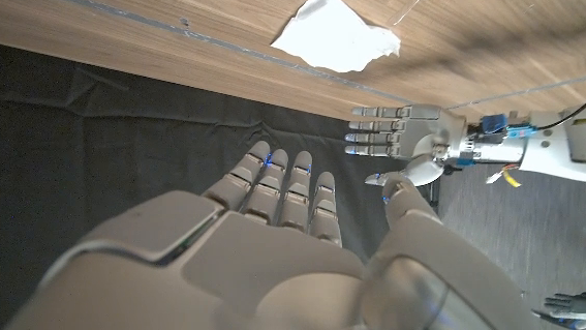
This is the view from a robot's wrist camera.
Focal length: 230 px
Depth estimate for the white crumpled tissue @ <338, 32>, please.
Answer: approximately 31.3 cm
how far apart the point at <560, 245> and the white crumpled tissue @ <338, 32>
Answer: approximately 194.7 cm
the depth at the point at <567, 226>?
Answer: approximately 123.4 cm
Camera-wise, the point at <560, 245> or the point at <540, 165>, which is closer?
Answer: the point at <540, 165>
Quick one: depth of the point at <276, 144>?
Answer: approximately 70.3 cm
